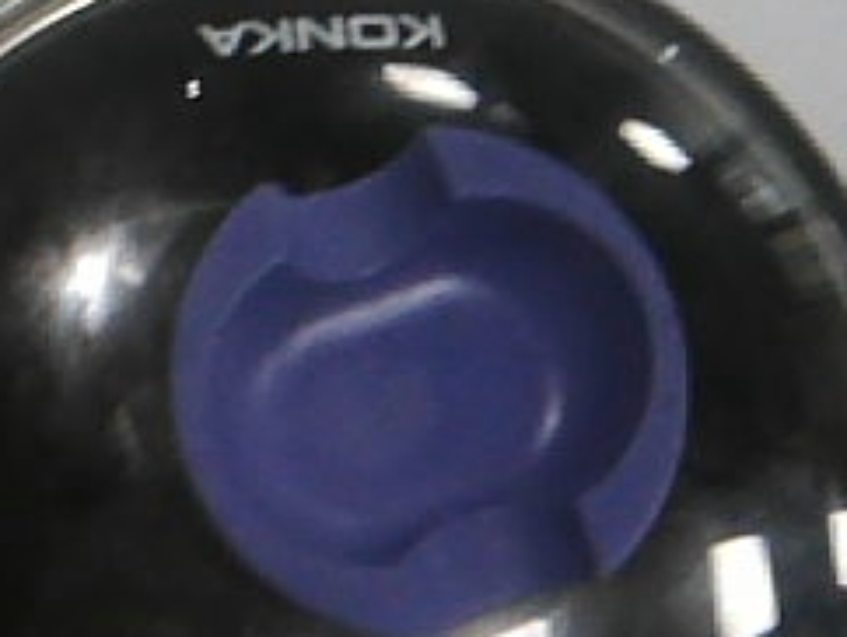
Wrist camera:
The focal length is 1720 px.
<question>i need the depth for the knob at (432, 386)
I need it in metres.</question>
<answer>about 0.199 m</answer>
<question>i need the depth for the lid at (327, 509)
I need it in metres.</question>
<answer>about 0.192 m</answer>
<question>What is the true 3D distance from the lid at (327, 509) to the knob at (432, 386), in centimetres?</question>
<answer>about 2.0 cm</answer>
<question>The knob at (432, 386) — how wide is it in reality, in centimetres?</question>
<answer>about 6.0 cm</answer>
